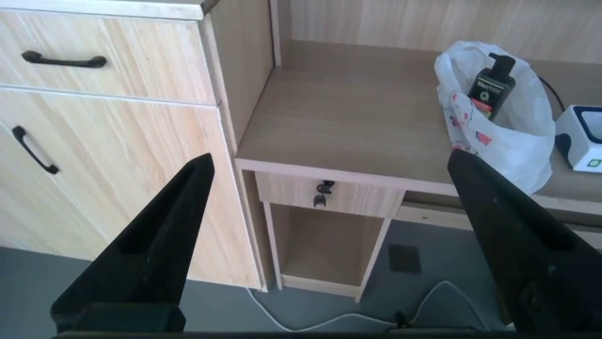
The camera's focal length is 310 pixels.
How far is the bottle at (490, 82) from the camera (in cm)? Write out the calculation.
Actual size ≈ 5.7 cm
Endpoints: (478, 75), (509, 93)
Apparent size = √((509 - 478)² + (93 - 75)²) = 36 px
Distance = focal length × actual size / apparent size = 310 × 5.7 / 36 = 49.1 cm
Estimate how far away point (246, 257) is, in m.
0.772
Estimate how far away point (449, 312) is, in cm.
92.9
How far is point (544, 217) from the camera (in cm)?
8.8
